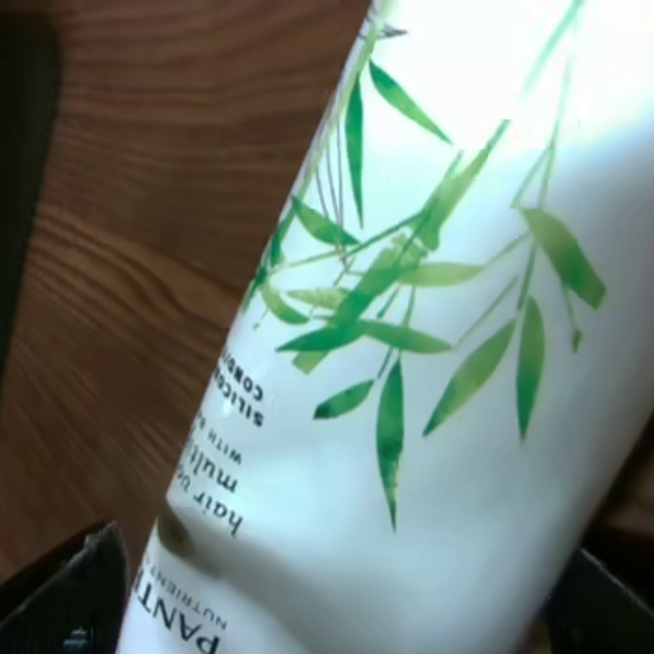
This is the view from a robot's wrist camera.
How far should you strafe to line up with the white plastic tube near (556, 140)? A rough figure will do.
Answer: Right: 2 centimeters
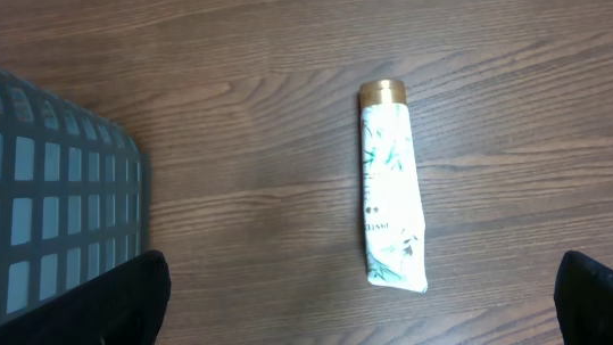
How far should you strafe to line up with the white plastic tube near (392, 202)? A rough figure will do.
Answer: Right: 4 centimeters
